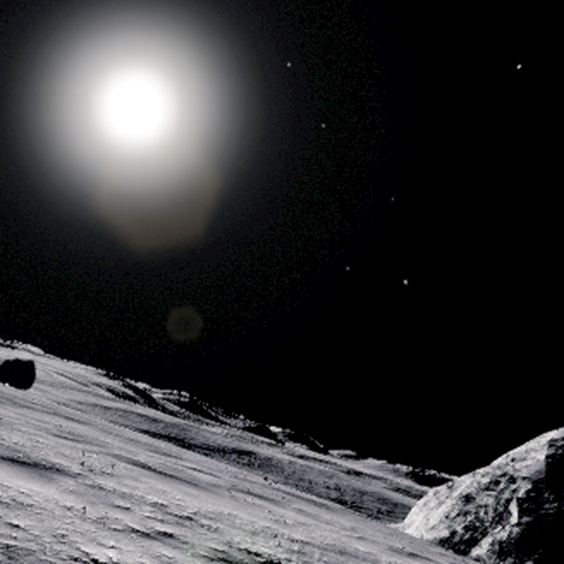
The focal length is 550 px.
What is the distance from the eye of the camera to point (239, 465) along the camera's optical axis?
64.9 m

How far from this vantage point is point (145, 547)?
2805 mm

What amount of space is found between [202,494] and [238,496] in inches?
41.4

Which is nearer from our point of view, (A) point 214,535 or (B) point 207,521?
(A) point 214,535

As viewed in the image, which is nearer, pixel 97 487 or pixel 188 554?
pixel 188 554

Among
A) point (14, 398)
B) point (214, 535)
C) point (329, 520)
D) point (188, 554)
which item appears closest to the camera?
point (188, 554)

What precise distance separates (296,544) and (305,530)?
1.07 metres

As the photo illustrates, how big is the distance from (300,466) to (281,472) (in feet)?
29.9

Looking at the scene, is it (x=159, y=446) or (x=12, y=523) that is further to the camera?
(x=159, y=446)

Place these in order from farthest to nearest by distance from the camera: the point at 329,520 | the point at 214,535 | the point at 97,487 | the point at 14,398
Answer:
the point at 14,398, the point at 329,520, the point at 97,487, the point at 214,535

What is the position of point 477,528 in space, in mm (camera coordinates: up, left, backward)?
(-5866, -4482, -12774)

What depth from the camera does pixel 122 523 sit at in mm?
3173

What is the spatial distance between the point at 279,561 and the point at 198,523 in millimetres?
733

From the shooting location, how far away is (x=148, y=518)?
3587 millimetres

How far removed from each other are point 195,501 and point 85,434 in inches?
137

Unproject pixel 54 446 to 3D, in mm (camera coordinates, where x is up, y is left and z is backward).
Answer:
(-1805, 2470, -5453)

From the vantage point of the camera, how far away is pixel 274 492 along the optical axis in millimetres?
8776

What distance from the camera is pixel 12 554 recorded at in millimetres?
2004

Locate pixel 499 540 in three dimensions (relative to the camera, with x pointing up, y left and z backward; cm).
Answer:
(-569, -463, -1185)

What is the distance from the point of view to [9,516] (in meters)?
2.48

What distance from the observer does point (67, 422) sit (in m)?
8.68

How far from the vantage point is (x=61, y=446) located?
5631mm

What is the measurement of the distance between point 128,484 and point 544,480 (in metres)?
11.2
